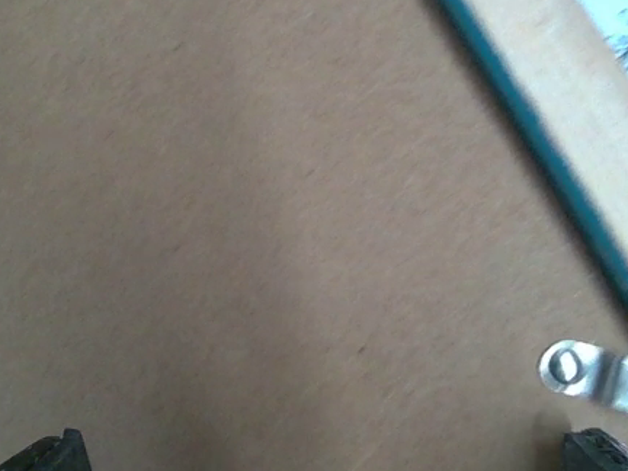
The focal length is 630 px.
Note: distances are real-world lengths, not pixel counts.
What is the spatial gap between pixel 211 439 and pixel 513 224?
0.07 m

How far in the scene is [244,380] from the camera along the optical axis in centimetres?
11.1

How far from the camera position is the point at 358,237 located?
0.366 ft

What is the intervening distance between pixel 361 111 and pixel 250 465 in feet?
0.22

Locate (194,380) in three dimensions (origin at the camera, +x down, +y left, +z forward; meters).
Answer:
(0.026, 0.022, 0.112)

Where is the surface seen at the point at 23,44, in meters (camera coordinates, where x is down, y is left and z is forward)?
(-0.038, 0.057, 0.123)

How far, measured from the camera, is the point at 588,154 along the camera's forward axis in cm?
10.7

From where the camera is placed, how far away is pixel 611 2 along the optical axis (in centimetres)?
11.4

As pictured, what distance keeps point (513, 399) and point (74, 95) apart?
9.8 centimetres

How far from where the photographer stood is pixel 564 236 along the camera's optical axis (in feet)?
0.35

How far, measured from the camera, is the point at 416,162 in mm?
112

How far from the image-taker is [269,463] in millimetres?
110

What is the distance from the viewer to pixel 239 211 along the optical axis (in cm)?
11.5

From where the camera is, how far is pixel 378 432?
10.8 centimetres

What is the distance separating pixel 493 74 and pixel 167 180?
62 millimetres

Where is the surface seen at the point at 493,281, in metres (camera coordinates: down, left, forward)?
(0.008, -0.031, 0.108)

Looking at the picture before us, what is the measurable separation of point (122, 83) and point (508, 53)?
0.07m
